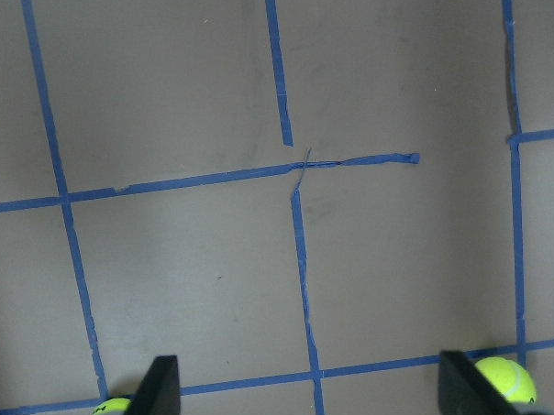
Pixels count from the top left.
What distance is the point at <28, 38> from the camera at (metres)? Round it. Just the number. 0.43
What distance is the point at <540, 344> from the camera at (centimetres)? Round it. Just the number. 49
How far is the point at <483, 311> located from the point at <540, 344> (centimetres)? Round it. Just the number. 8
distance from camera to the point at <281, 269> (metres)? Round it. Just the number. 0.47
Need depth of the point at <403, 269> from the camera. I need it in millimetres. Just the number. 471
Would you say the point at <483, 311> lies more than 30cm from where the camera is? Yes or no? yes
